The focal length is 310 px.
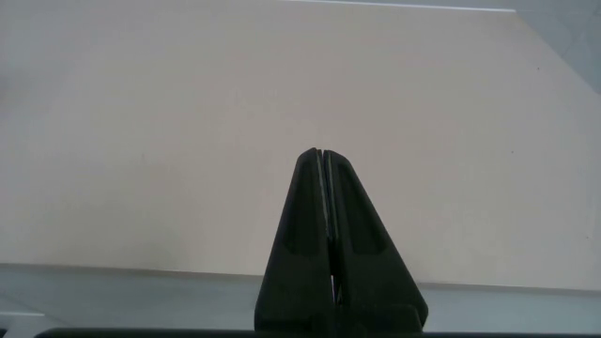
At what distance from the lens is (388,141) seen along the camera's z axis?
32.2cm

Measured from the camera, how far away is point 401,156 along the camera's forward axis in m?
0.31

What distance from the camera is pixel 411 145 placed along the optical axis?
12.64 inches

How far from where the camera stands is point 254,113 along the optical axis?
34.1cm

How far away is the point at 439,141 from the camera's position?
12.80 inches
